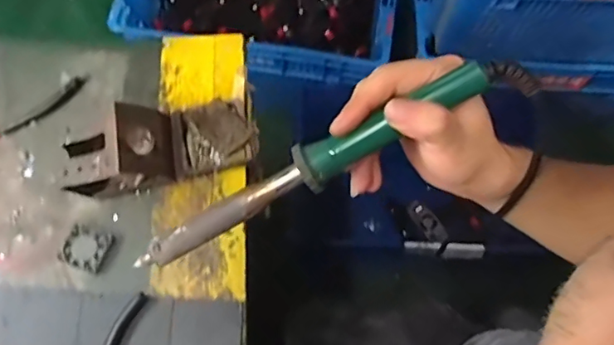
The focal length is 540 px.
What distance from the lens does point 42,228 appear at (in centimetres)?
52.7

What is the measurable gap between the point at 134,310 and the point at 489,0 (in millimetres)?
763

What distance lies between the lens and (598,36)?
3.324 ft

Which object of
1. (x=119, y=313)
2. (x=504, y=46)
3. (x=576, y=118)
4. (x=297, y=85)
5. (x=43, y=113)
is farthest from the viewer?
(x=576, y=118)

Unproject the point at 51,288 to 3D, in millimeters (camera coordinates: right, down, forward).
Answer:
(-239, 108, 504)

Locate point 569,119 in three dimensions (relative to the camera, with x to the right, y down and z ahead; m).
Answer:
(0.695, -0.139, 1.425)

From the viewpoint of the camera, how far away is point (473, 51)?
3.526ft

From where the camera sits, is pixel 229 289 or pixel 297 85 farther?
pixel 297 85

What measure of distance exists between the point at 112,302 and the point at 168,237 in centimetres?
17.9

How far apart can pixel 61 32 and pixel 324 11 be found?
729mm

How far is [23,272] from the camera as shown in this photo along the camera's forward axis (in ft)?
1.675

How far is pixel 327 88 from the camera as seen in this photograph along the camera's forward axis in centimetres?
117.7

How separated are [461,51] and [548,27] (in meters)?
0.163

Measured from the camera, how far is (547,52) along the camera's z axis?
1.064m

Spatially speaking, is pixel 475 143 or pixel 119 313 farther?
pixel 119 313

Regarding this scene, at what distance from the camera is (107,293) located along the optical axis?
50.1 centimetres

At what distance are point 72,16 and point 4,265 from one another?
113.3 centimetres

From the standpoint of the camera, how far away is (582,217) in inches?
16.65

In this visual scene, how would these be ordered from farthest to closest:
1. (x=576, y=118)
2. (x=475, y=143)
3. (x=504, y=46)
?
1. (x=576, y=118)
2. (x=504, y=46)
3. (x=475, y=143)

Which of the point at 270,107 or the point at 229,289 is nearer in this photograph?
the point at 229,289

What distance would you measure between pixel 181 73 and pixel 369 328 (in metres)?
0.348

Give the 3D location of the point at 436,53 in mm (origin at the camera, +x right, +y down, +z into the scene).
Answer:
(259, -239, 1082)

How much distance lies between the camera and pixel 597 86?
3.904 feet
